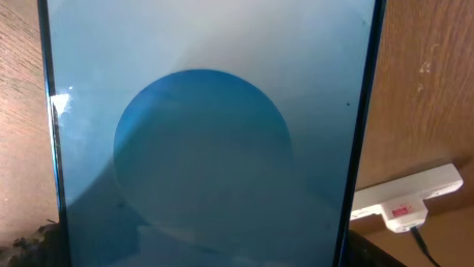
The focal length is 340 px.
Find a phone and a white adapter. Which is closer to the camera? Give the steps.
Phone: pixel (210, 38), depth ≈ 7.1 cm
White adapter: pixel (391, 199), depth ≈ 43.4 cm
Compare the depths: 7.1 < 43.4
Closer to the camera: phone
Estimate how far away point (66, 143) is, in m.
0.08
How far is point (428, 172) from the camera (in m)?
0.43
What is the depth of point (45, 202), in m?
0.31
